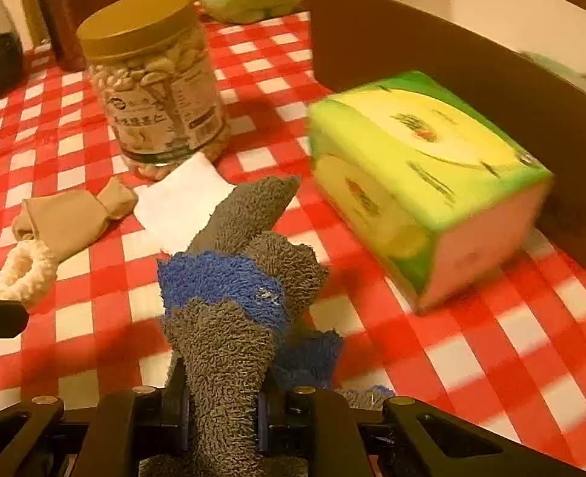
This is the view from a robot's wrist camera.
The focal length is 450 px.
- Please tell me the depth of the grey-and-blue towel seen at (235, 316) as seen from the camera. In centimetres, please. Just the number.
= 12.4
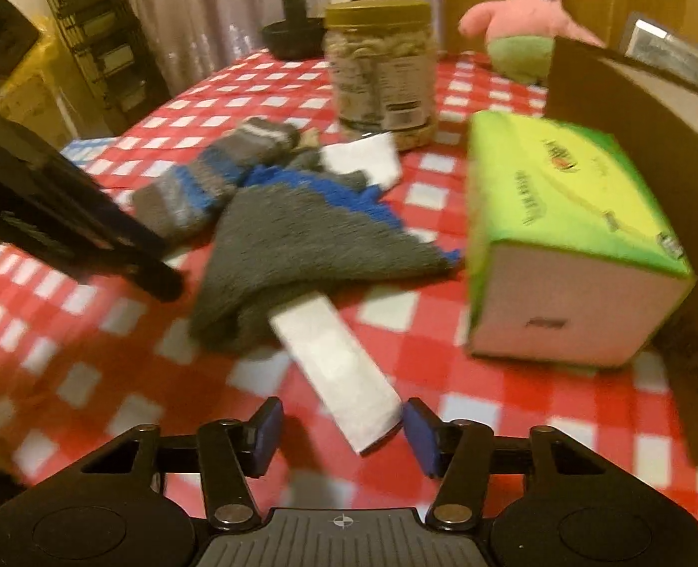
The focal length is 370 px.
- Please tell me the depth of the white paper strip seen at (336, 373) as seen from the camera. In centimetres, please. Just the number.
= 16.1
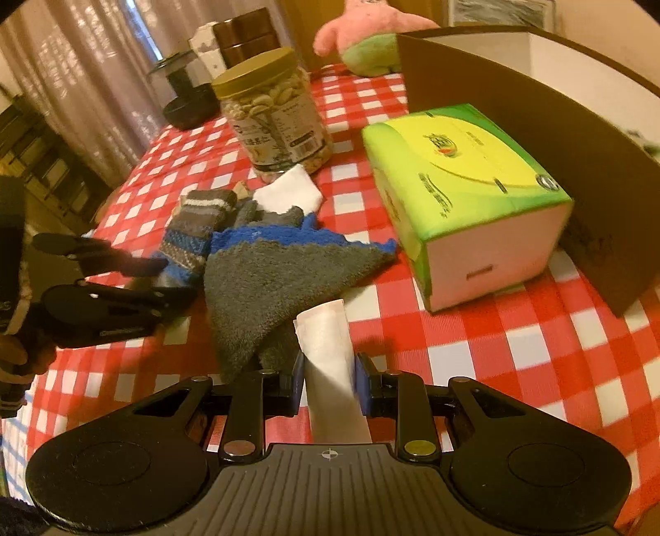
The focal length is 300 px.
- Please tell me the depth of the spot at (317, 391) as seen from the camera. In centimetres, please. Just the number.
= 13.1
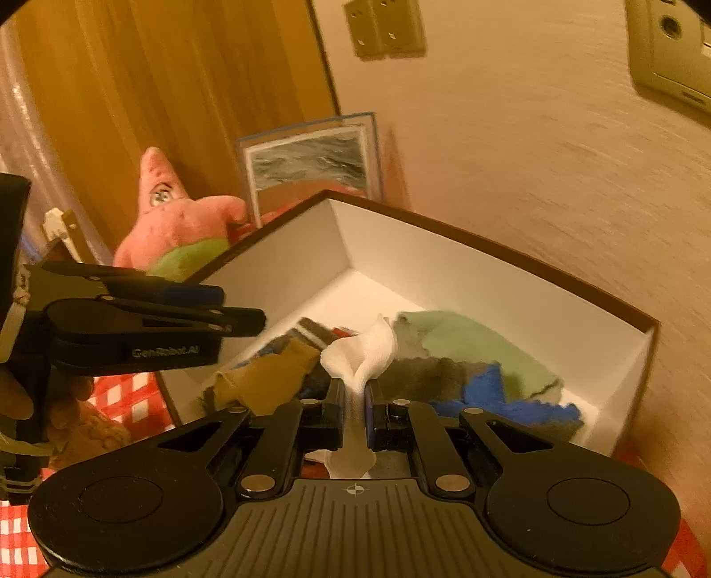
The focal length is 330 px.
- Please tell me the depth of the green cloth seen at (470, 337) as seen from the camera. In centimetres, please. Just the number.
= 27.7
